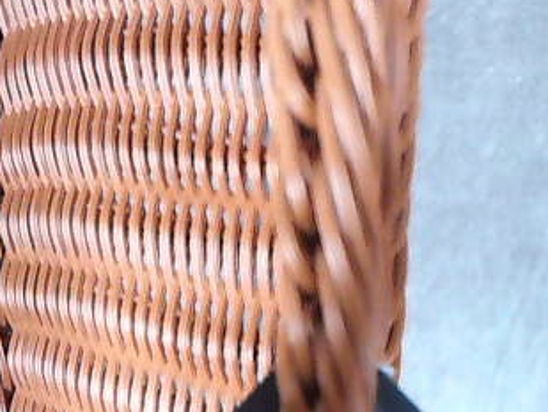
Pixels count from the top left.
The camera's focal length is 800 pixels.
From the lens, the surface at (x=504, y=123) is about 31.8 centimetres away.
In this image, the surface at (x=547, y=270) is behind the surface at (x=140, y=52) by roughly 10.0 centimetres.
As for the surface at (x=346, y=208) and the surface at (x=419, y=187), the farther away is the surface at (x=419, y=187).
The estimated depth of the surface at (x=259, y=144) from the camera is 18.3 centimetres.
